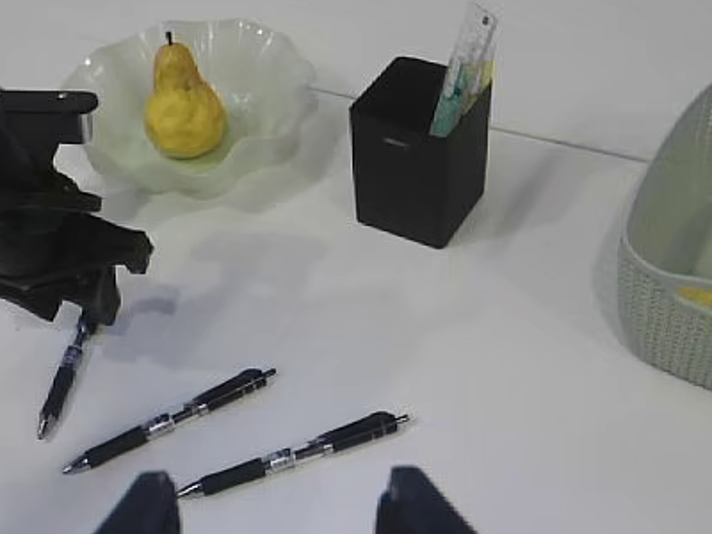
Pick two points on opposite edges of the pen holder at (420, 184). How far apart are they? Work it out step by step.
Actual size ≈ 12.7 cm
Opposite edges: (412, 239), (423, 60)
Apparent size = sqrt((423 - 412)^2 + (239 - 60)^2) = 179 px
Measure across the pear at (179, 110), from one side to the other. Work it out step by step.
Actual size ≈ 7.8 cm
Opposite edges: (154, 68), (205, 152)
Apparent size = sqrt((205 - 154)^2 + (152 - 68)^2) = 98 px
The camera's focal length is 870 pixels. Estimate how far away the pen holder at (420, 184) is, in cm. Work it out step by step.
Depth = focal length * actual size / apparent size = 870 * 12.7 / 179 = 61.7 cm
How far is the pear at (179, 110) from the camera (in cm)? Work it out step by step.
Depth = focal length * actual size / apparent size = 870 * 7.8 / 98 = 69.2 cm
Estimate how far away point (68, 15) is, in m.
0.951
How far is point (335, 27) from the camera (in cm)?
86.4
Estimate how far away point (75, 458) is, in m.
0.554
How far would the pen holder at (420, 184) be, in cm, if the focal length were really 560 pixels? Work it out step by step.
Depth = focal length * actual size / apparent size = 560 * 12.7 / 179 = 39.7 cm
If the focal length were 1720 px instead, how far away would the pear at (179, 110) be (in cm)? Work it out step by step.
Depth = focal length * actual size / apparent size = 1720 * 7.8 / 98 = 136.9 cm
